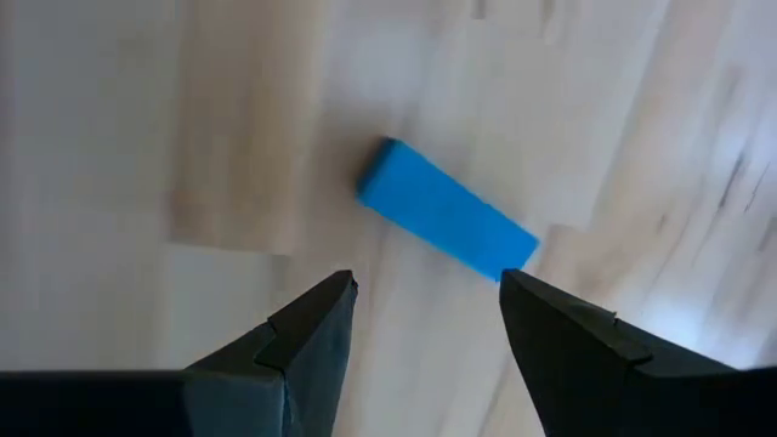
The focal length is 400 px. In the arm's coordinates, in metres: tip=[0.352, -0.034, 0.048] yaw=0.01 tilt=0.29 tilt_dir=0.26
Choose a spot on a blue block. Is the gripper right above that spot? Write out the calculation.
Blue block: pixel (417, 196)
Where the gripper would land: (381, 229)
Offset right in the image ≈ 0.010 m
Offset up in the image ≈ 0.016 m
Image right, in the arm's axes = (cos(yaw), sin(yaw)) = (cos(0.01), sin(0.01)) = (1.000, 0.010)
Image up, in the arm's axes = (-sin(yaw), cos(yaw)) = (-0.010, 1.000)
Move = offset right * image right + offset up * image up = 0.010 * (1.000, 0.010) + 0.016 * (-0.010, 1.000) = (0.010, 0.016) m
New position = tip + move = (0.352, -0.034) + (0.010, 0.016) = (0.362, -0.018) m
Distance to move = sqrt(0.010^2 + 0.016^2) = 0.019 m
Lined up (within 0.02 m)? 0.019 < 0.02, so yes
